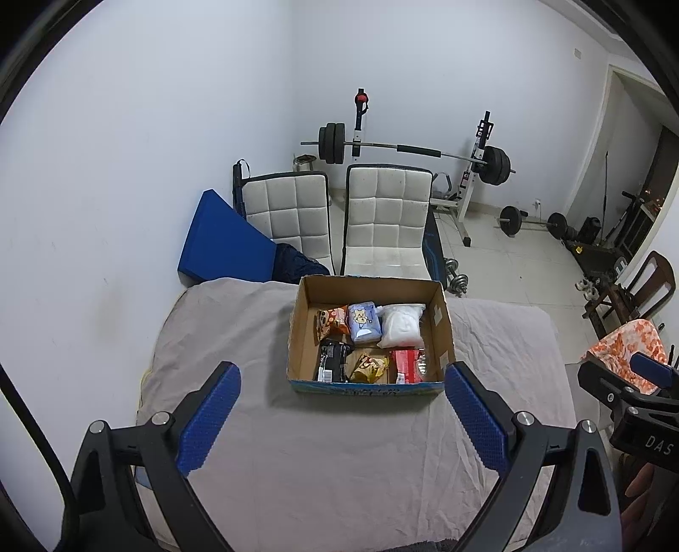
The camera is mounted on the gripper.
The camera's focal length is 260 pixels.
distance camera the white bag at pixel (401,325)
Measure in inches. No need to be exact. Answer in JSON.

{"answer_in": 23}

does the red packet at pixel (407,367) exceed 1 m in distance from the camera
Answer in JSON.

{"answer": false}

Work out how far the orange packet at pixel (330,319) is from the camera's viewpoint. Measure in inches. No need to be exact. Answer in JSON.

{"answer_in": 24}

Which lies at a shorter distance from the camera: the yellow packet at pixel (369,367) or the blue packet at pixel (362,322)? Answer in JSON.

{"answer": "yellow packet"}

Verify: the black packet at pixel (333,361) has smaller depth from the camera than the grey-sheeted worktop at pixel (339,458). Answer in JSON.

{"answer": false}

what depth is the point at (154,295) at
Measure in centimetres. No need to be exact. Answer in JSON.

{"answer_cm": 58}

